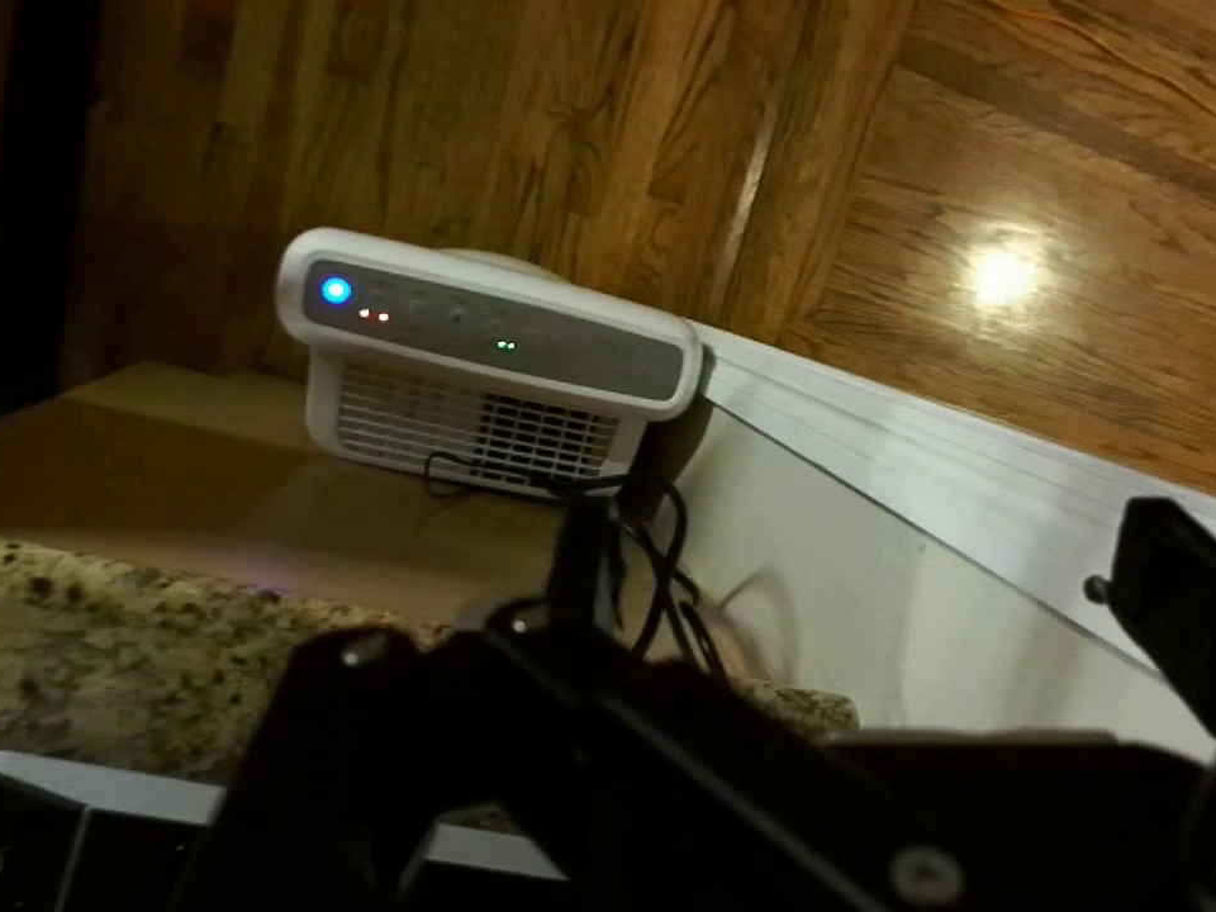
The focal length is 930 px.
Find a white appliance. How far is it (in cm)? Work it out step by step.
Location: (493, 365)
Opposite edges: (286, 330), (682, 409)
Size in the image = √((682 − 286)² + (409 − 330)²) = 404 px
True size ≈ 40.2 cm
Distance = focal length × true size ÷ size in the image = 930 × 40.2 ÷ 404 = 92.5 cm
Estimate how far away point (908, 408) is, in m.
0.61
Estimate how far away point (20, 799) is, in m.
0.41
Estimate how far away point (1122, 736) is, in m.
0.39
